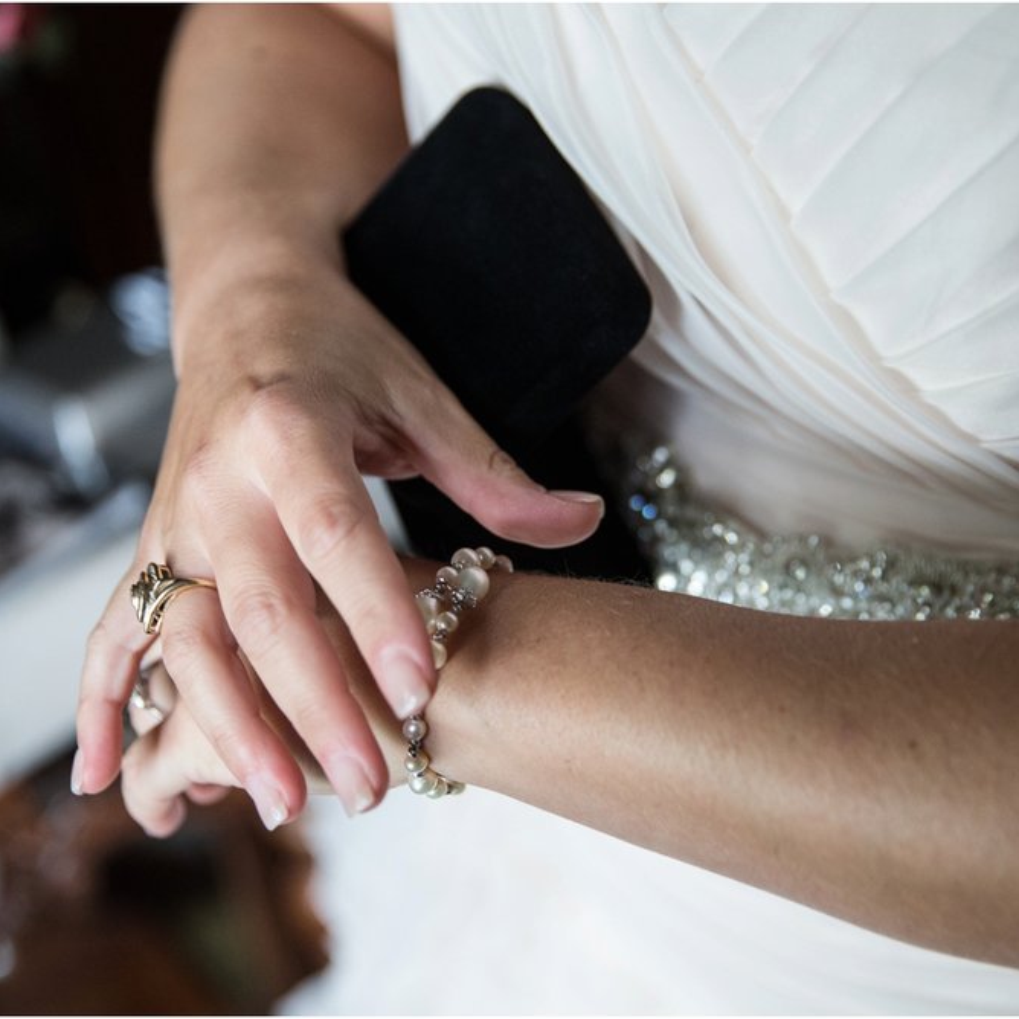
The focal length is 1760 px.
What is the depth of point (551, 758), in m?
0.407
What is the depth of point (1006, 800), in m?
0.361
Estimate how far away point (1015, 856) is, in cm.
36.0
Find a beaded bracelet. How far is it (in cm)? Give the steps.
Location: (440, 627)
Edges: (418, 792), (467, 551)
Apparent span = √((467 - 418)² + (792 - 551)²) = 246 px
Physical span ≈ 6.0 cm
Depth = focal length × physical span / apparent span = 1760 × 6.0 / 246 = 42.9 cm
